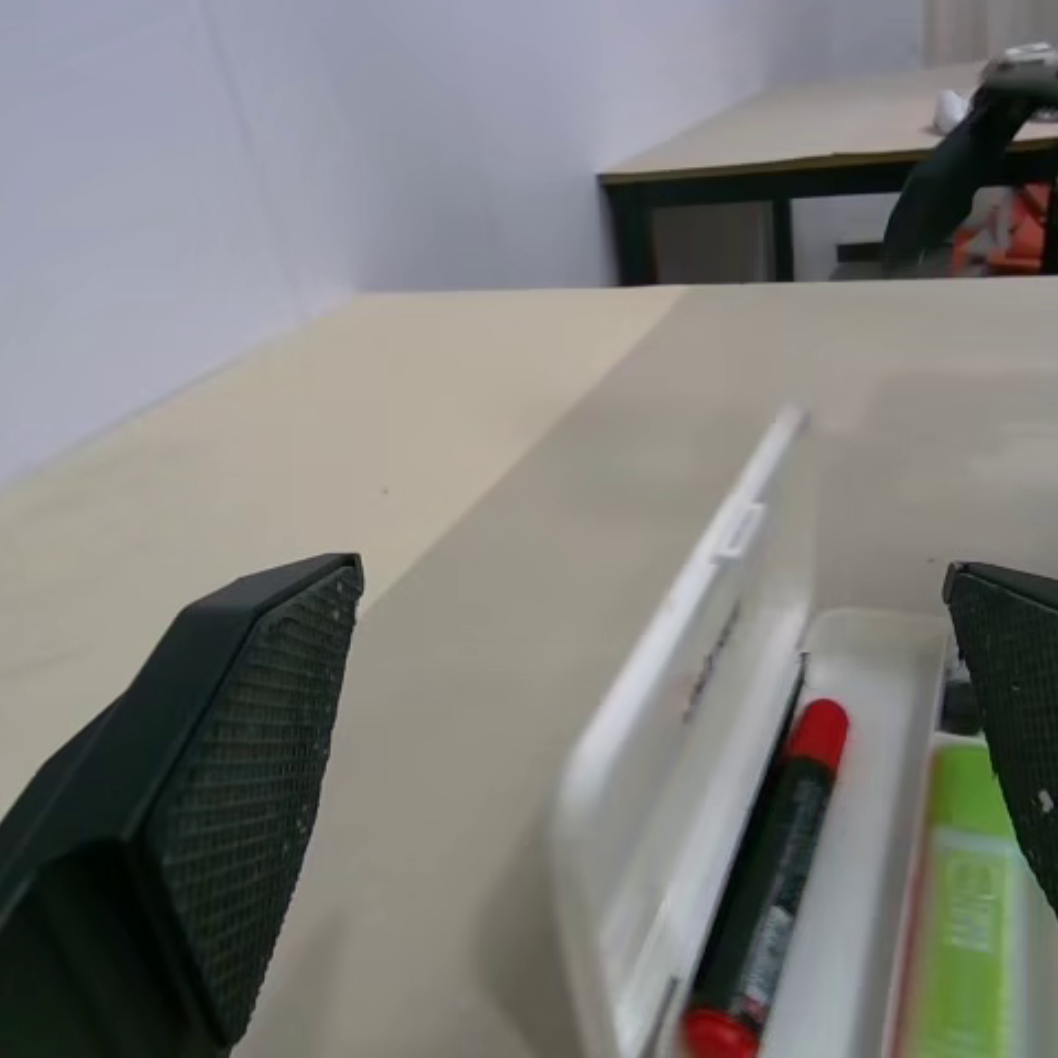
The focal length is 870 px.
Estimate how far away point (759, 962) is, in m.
0.207
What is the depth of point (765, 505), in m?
0.232
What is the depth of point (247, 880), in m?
0.070
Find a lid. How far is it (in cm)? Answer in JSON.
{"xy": [646, 909], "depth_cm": 17.8}
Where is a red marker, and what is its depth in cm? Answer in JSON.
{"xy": [735, 992], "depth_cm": 20.0}
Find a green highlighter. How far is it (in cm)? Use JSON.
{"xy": [964, 1003], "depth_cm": 19.8}
